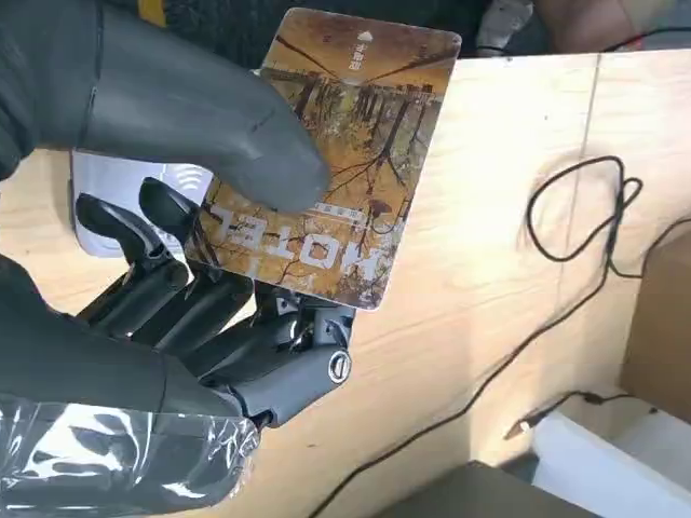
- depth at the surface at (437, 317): 419 millimeters.
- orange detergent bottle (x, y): Not in frame.
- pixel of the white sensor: (114, 178)
